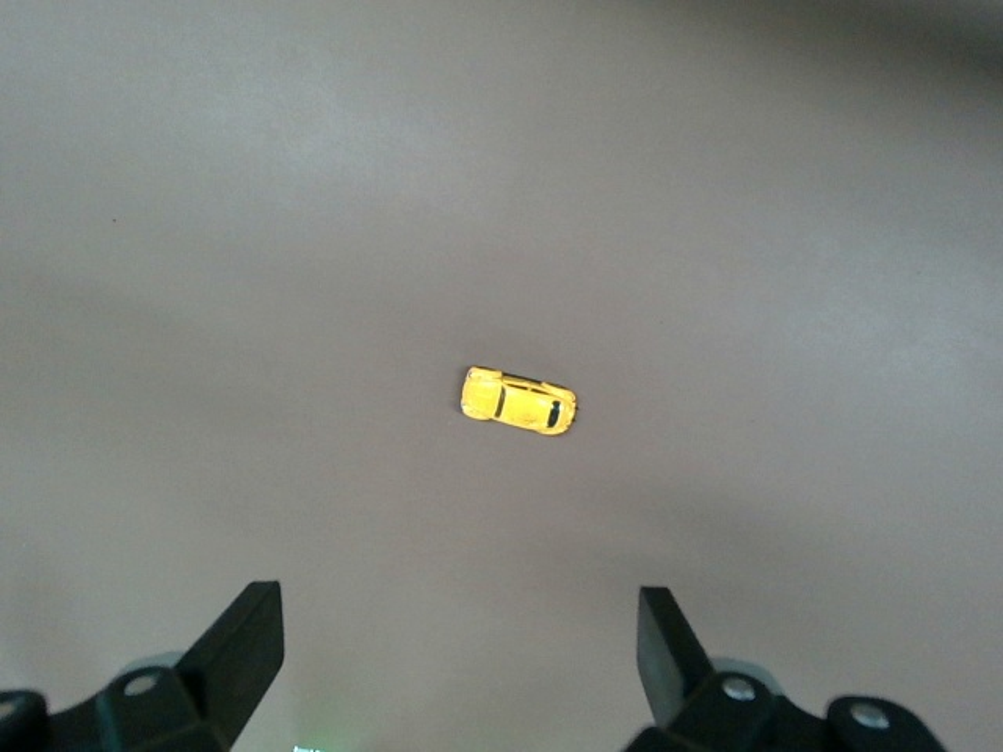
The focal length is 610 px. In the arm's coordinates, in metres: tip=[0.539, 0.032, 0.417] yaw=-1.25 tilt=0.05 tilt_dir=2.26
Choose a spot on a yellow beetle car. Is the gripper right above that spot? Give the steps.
Yellow beetle car: pixel (524, 403)
Going straight down, the gripper lands at: (508, 386)
Gap right in the picture ~ 0.015 m
Gap up in the picture ~ -0.015 m
Picture right, in the arm's axes = (cos(yaw), sin(yaw)) = (cos(-1.25), sin(-1.25)) = (0.315, -0.949)
Picture up, in the arm's axes = (-sin(yaw), cos(yaw)) = (0.949, 0.315)
Move = gap right * picture right + gap up * picture up = 0.015 * (0.315, -0.949) + (-0.015) * (0.949, 0.315) = (-0.010, -0.019) m
New position = tip + move = (0.539, 0.032) + (-0.010, -0.019) = (0.529, 0.013) m
Length of the move = sqrt((-0.010)**2 + (-0.019)**2) = 0.021 m
Lined up (within 0.02 m)? 0.021 >= 0.02, so no
